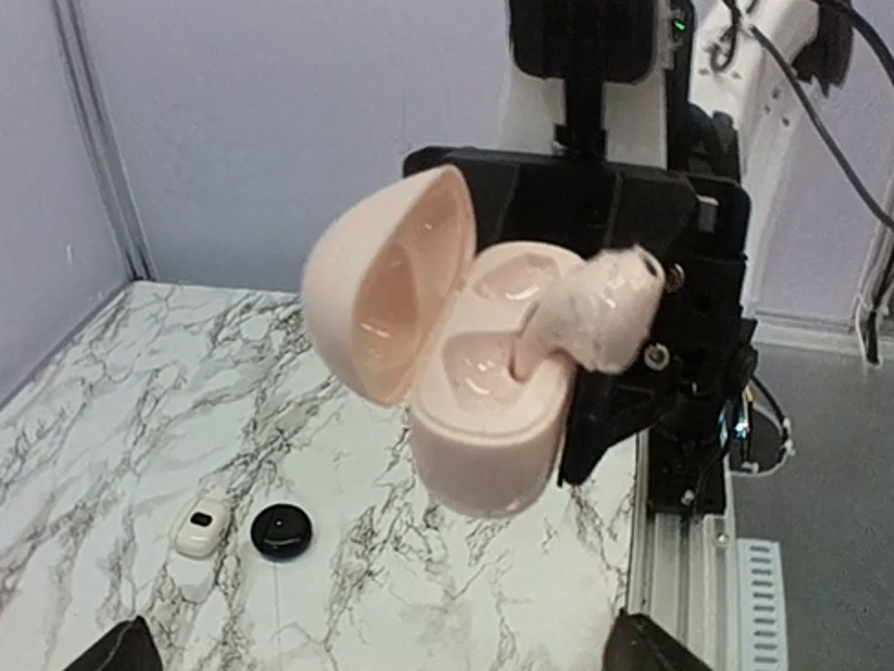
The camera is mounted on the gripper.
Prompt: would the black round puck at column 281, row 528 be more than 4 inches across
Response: No.

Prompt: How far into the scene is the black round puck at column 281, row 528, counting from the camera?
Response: 47.5 centimetres.

